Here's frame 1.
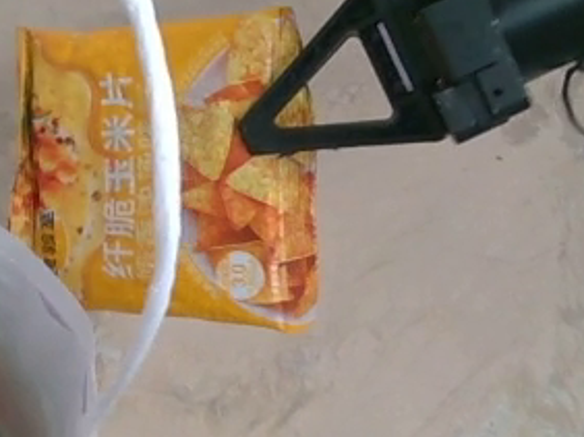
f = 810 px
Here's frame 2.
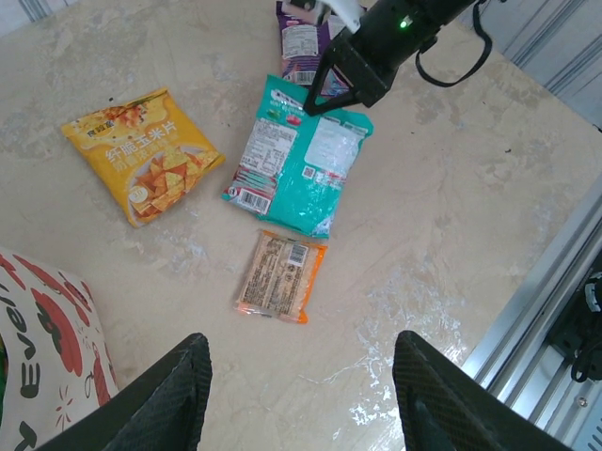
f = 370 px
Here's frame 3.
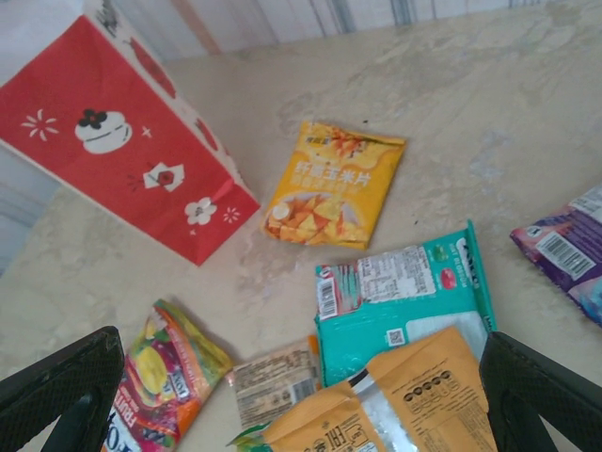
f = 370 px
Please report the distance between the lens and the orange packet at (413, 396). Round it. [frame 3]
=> 24 cm
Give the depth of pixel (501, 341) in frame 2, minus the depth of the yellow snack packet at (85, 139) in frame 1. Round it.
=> 7 cm
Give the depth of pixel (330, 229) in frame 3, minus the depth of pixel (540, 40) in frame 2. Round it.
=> -22 cm
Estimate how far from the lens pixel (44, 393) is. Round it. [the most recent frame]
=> 7 cm
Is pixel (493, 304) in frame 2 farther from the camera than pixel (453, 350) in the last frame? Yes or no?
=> Yes
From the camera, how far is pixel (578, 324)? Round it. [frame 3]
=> 27 cm
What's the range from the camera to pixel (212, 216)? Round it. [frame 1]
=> 34 cm
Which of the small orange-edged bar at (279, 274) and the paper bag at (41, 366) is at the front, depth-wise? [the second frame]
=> The paper bag
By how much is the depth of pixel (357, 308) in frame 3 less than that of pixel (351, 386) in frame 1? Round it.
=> 17 cm
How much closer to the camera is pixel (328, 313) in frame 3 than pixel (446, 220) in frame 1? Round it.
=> 25 cm
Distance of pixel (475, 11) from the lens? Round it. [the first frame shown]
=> 27 cm
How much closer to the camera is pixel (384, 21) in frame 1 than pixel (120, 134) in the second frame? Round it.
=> 14 cm
